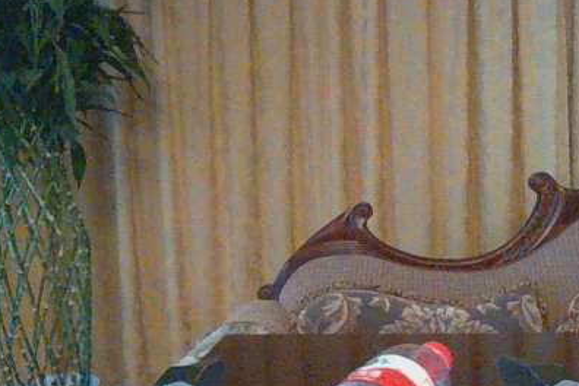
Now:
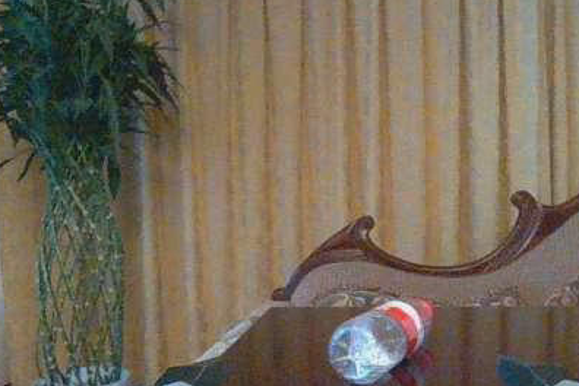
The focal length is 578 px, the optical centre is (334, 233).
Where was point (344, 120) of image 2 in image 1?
[338, 96]
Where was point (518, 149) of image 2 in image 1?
[533, 126]
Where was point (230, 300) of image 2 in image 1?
[216, 298]
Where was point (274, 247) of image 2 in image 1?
[263, 238]
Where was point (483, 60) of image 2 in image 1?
[494, 26]
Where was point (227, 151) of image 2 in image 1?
[209, 131]
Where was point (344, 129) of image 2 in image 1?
[339, 105]
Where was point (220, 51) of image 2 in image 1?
[199, 20]
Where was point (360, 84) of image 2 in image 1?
[356, 54]
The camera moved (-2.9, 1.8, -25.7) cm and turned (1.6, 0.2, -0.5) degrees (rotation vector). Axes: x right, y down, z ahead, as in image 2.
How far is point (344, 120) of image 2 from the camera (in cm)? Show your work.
Match in image 1: (338, 96)
Lens distortion: small
Without the rotation = (338, 96) rotated by (-1.6, -0.2, 0.5) degrees = (337, 113)
Disparity in x = 337 − 344 = -7 px, too small to triangulate
Estimated depth ≈ 258.3 cm
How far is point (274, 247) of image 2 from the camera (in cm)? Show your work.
Match in image 1: (263, 238)
Lens distortion: small
Without the rotation = (263, 238) rotated by (-1.6, -0.2, 0.5) degrees = (261, 254)
Disparity in x = 261 − 274 = -13 px
Pixels from centre = 261 − 334 = -73 px
Depth = (focal length × move right − pixels from centre × move ahead) ÷ disparity = (578 × (-2.9) − (-73) × (-25.7)) ÷ (-13) = (-1676.2 − 1876.1) ÷ (-13) = -3552.3 ÷ (-13) = 273.3 cm
